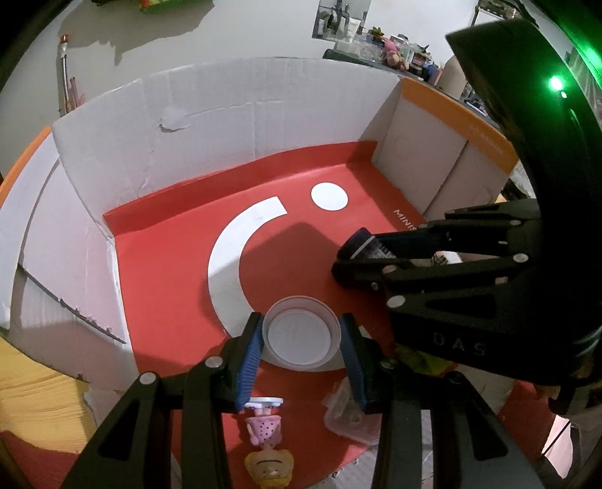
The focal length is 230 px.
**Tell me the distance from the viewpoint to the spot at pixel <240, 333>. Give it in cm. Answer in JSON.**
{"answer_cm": 11.6}

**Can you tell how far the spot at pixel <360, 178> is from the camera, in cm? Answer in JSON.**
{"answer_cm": 20.0}

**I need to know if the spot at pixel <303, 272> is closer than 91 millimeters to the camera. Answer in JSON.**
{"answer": false}

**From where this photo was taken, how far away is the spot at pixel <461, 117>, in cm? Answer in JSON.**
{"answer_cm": 11.8}

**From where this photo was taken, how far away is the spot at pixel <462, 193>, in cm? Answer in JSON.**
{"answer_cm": 15.0}

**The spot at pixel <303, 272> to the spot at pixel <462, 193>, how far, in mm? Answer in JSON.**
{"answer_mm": 145}

